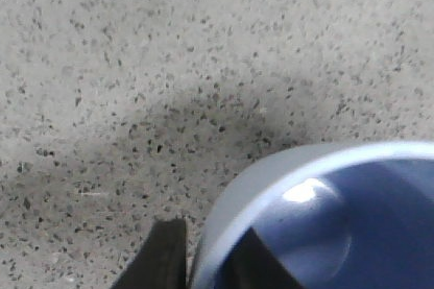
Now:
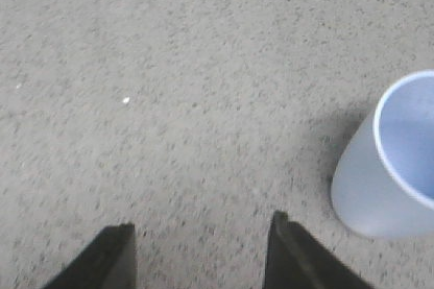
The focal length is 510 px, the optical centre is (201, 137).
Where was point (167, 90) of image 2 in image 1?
out of view
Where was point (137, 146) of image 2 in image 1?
out of view
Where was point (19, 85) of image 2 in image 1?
out of view
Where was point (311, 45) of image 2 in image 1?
out of view
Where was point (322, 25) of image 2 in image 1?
out of view
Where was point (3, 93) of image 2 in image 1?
out of view
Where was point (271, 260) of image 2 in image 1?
on the gripper
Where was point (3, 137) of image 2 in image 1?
out of view
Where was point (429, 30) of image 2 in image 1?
out of view
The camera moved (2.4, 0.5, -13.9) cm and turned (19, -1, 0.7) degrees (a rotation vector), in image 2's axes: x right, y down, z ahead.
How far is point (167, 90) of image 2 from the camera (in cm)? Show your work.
In image 1: out of view, so can't triangulate
Depth ~ 36.7 cm
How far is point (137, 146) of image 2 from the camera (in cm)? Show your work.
In image 1: out of view, so can't triangulate
Depth ~ 34.7 cm
